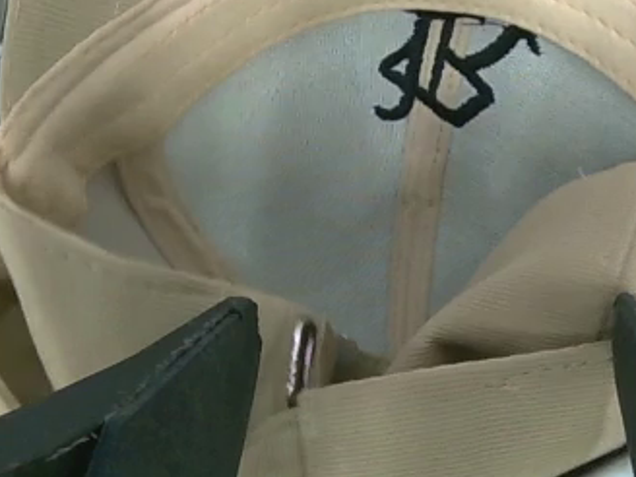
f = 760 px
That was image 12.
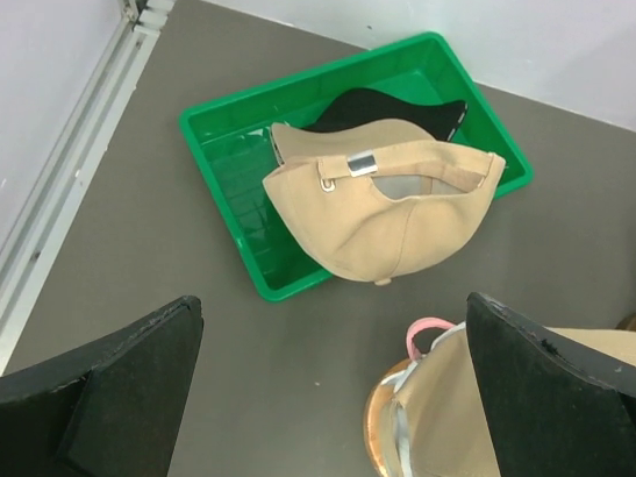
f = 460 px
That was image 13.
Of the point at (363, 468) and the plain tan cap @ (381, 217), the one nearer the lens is the plain tan cap @ (381, 217).
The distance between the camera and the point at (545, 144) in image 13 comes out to 65.4 centimetres.
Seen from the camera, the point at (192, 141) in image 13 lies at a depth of 51.3 centimetres.
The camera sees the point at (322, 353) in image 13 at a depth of 51.0 centimetres.
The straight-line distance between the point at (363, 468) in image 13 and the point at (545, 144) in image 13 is 51.0 centimetres.
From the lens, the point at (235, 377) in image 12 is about 13.8 centimetres away.
